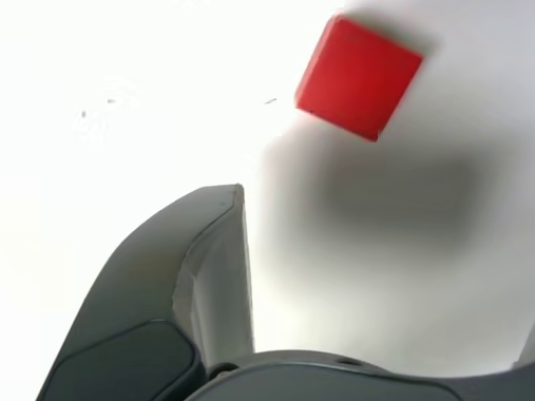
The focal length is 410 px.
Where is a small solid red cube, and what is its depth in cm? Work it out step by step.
Location: (359, 74)
Edges: (313, 58), (399, 101)
Size in the image = √((399 - 313)² + (101 - 58)²) = 96 px
True size ≈ 4.6 cm
Depth = focal length · true size / size in the image = 410 · 4.6 / 96 = 19.6 cm
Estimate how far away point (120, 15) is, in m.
0.208
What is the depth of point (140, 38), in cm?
21.2
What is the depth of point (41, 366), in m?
0.327
